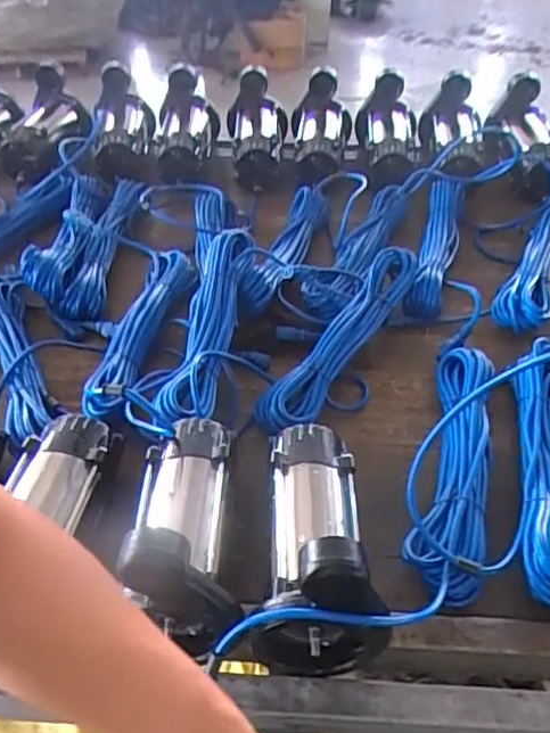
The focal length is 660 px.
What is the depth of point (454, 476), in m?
0.712
